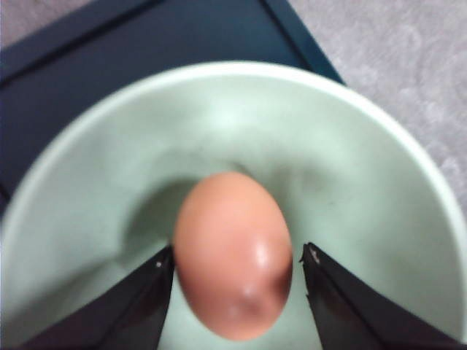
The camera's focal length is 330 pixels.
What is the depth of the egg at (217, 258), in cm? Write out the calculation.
True size ≈ 3.9 cm
Edges: (175, 265), (291, 247)
Size in pixels = √((291 − 175)² + (265 − 247)²) = 117 px
Depth = focal length × true size / size in pixels = 330 × 3.9 / 117 = 11.0 cm
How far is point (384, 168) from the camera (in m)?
0.113
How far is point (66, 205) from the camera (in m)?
0.100
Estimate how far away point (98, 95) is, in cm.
15.0
